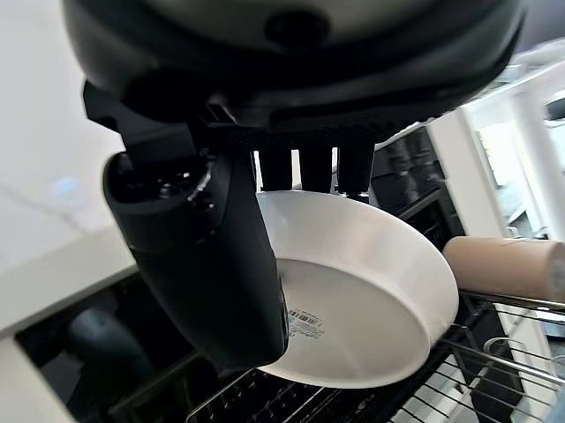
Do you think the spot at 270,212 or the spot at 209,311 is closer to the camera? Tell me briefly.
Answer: Looks like the spot at 209,311.
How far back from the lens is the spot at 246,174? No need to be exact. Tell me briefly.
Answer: Somewhere near 67 mm.
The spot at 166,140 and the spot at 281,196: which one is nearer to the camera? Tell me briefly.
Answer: The spot at 166,140, I think.
